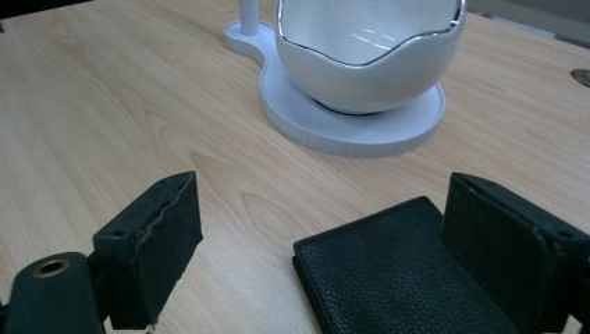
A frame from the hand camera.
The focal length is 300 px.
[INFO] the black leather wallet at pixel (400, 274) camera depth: 152 millimetres
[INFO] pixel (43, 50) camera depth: 318 millimetres
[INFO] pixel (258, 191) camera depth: 207 millimetres
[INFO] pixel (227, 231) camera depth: 185 millimetres
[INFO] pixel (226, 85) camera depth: 291 millimetres
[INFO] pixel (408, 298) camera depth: 144 millimetres
